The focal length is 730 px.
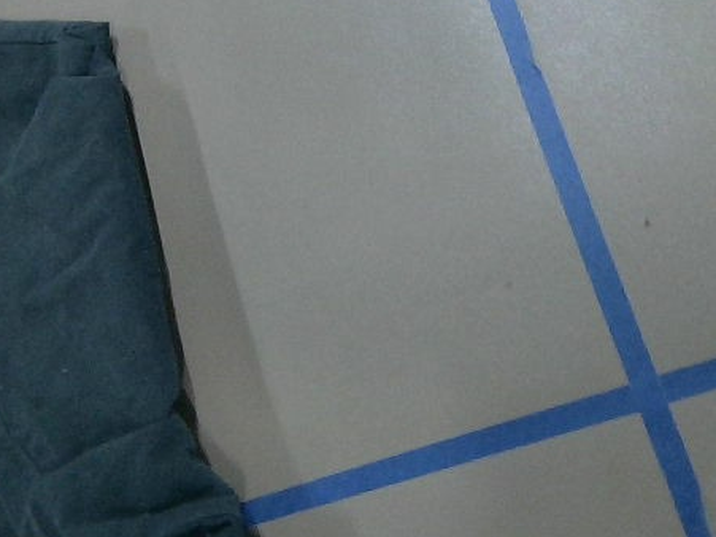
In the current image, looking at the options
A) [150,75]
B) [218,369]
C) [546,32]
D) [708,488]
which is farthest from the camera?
[150,75]

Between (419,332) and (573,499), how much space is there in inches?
3.15

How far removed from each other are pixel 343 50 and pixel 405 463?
0.169 metres

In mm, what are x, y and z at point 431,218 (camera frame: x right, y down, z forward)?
(29, -20, 286)

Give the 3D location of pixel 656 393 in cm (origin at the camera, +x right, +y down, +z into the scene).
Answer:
(10.4, 4.3, 25.4)

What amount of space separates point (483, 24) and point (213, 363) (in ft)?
0.576

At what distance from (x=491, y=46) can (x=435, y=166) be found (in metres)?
0.053

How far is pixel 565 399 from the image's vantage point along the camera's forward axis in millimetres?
263

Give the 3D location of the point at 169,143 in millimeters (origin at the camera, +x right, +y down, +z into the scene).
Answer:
(-83, -55, 326)

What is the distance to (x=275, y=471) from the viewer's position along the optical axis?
291 mm

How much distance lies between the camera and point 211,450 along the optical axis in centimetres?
30.0

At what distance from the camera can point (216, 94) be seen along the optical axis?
322mm

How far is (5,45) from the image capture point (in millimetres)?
355

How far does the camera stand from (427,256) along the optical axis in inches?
11.18

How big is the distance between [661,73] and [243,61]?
0.173 metres

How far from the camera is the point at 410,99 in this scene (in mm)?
295

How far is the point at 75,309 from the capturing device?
31.1cm

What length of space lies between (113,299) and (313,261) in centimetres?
8.2

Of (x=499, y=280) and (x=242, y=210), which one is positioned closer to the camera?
(x=499, y=280)

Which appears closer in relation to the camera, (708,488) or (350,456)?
(708,488)

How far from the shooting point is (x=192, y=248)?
31.5 cm

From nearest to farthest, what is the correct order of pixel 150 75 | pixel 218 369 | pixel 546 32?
pixel 546 32 → pixel 218 369 → pixel 150 75

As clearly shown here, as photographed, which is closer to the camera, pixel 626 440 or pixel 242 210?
pixel 626 440
